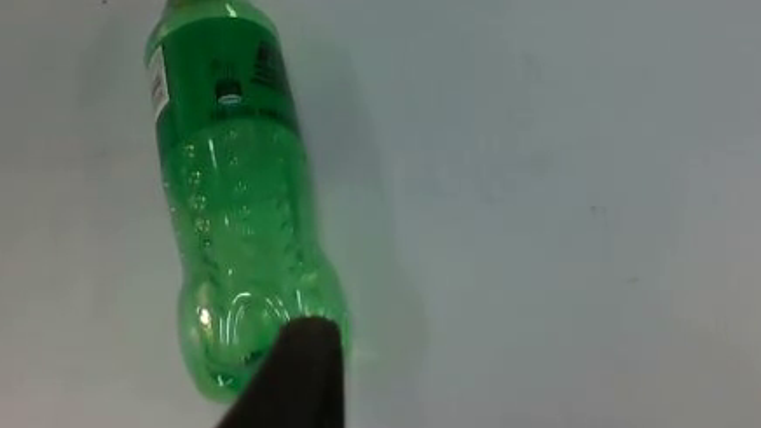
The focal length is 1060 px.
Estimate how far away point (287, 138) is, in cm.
42.6
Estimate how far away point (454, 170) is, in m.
0.478
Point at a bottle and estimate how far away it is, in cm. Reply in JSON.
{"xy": [257, 271], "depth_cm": 36.9}
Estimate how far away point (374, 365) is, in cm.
42.0
